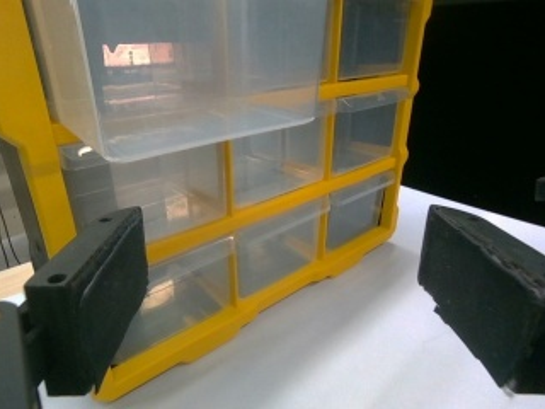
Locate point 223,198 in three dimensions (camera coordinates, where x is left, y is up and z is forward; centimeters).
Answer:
(4.0, 0.5, 29.8)

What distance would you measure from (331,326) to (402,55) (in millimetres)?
291

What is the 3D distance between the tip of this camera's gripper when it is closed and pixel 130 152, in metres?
0.069

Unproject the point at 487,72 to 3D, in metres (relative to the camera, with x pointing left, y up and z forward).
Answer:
(-0.608, 0.375, 1.086)

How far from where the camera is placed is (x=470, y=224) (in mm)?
90

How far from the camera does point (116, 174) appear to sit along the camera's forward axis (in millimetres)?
228

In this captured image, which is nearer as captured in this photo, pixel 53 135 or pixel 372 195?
pixel 53 135

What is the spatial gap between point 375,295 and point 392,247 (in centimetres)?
10.9

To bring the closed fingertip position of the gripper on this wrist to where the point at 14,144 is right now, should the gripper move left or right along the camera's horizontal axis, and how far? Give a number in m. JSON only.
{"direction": "left", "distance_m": 0.132}

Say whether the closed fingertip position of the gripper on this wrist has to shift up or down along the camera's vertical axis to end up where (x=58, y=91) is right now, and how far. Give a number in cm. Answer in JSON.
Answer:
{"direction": "up", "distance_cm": 6.3}

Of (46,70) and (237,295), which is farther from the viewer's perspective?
(237,295)

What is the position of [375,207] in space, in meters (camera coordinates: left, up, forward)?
(-0.129, -0.003, 0.477)

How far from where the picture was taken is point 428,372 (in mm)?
317

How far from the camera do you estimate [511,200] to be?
45.24 inches

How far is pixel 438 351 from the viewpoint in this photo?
33.8cm

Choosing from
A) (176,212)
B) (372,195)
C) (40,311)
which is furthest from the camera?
(372,195)

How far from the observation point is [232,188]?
295 mm

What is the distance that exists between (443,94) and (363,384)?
3.636ft

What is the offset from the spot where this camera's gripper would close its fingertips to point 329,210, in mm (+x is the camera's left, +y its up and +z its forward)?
(-59, 1, 293)

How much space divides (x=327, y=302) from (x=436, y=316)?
107 millimetres

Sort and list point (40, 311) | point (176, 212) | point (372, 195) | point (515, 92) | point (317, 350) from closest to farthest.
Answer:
1. point (40, 311)
2. point (176, 212)
3. point (317, 350)
4. point (372, 195)
5. point (515, 92)

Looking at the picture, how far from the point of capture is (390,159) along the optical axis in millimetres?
450

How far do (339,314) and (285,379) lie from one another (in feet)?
0.322

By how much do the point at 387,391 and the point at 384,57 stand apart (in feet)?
1.018

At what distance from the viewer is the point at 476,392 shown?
0.301m

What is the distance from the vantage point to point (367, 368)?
1.041ft

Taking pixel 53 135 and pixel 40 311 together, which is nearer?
pixel 40 311
